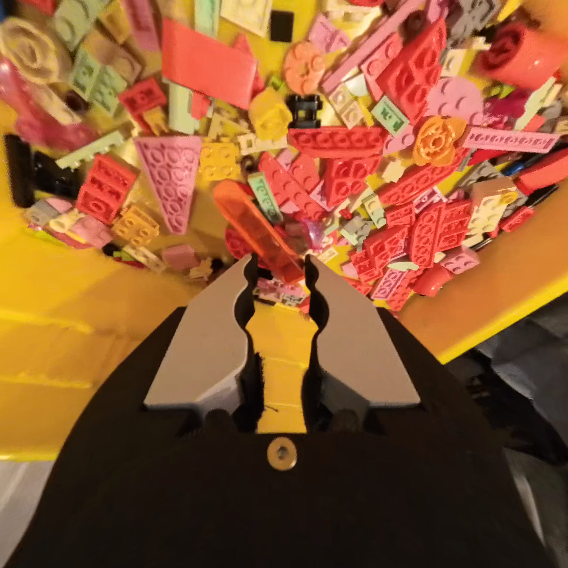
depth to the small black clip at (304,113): 0.107 m.
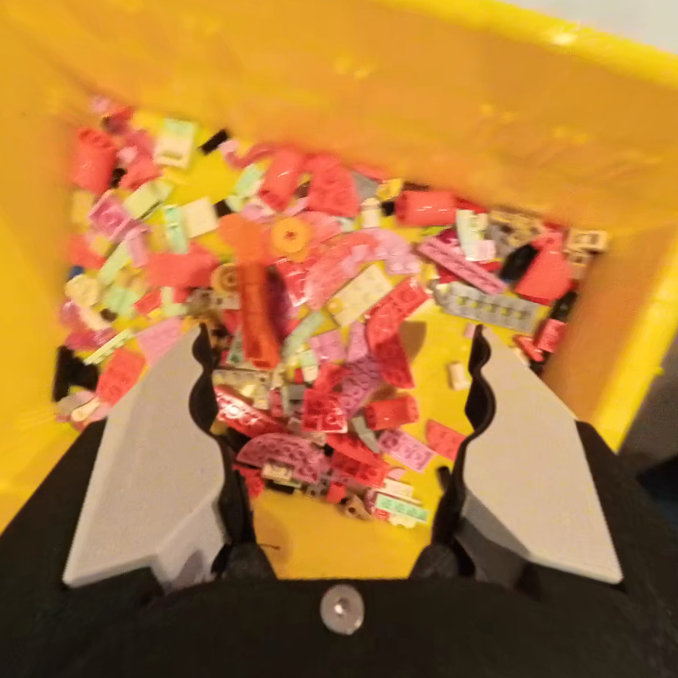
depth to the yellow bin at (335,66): 0.120 m.
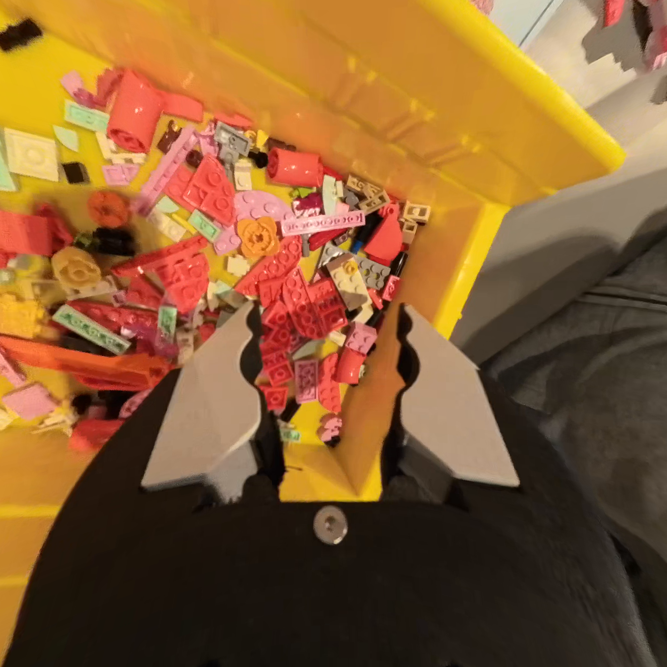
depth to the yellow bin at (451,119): 0.093 m.
